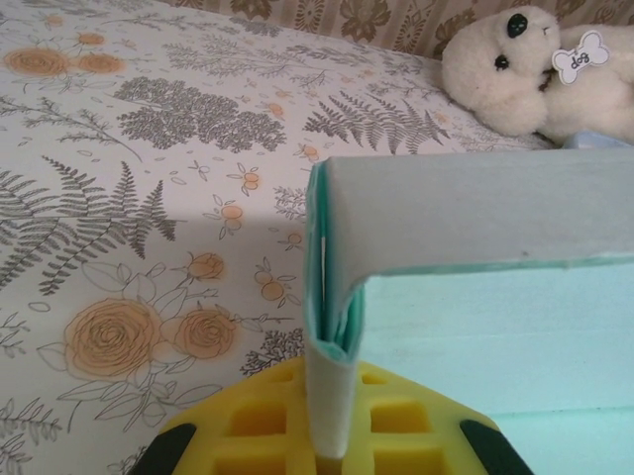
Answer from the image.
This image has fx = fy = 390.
> How much distance separates the camera from the surface at x=537, y=381, in centimeters? Answer in JSON.
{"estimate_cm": 12.2}
> The surface at x=112, y=237 and the surface at x=161, y=139: which is further from the camera? Answer in JSON.
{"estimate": "surface at x=161, y=139"}
> depth from camera for the surface at x=204, y=149
(in centimeters) Answer in JSON.
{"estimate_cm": 27.5}
> Work out how far the surface at x=286, y=421 is from the camera's viewpoint. (in centimeters) Answer in JSON.
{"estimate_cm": 6.5}
> What depth does the camera see the surface at x=127, y=419 at, in centimeters? Answer in JSON.
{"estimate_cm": 15.7}
> 93 centimeters: is the surface at x=462, y=51 farther than that from the camera? Answer in JSON.
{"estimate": false}
